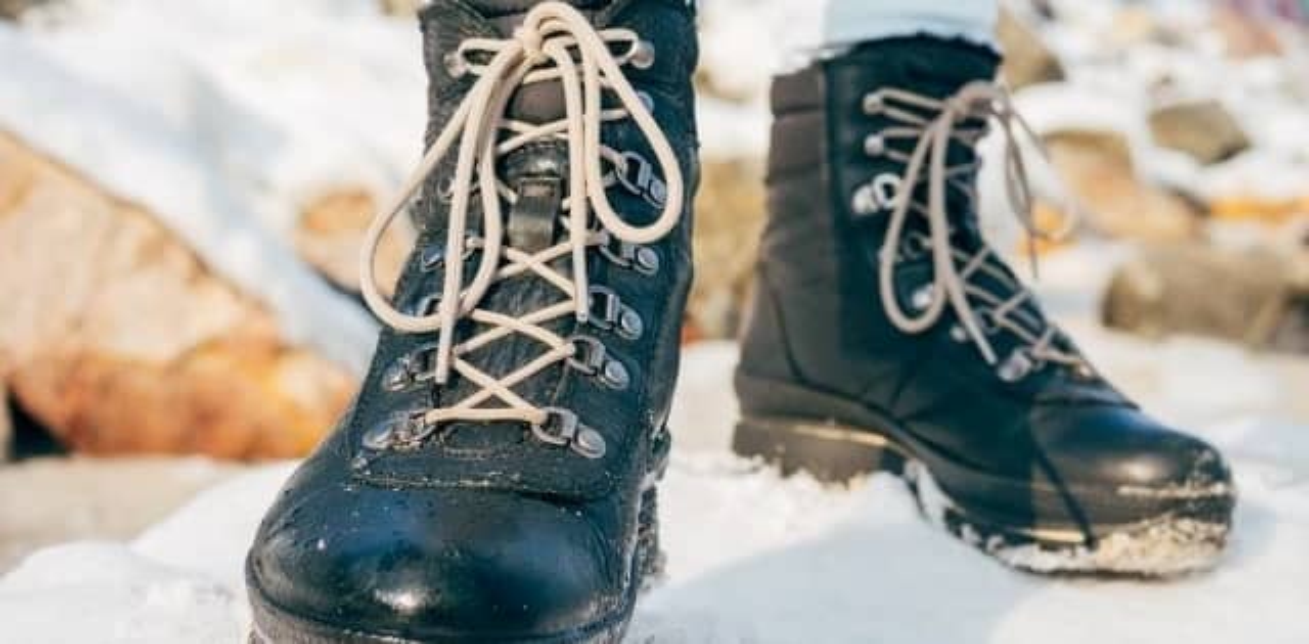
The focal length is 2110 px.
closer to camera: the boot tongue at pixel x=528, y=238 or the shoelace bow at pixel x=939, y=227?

The boot tongue.

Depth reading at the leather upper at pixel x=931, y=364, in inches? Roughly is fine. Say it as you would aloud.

Thirty-seven inches.

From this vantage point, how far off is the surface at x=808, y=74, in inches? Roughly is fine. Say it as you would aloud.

Thirty-nine inches.

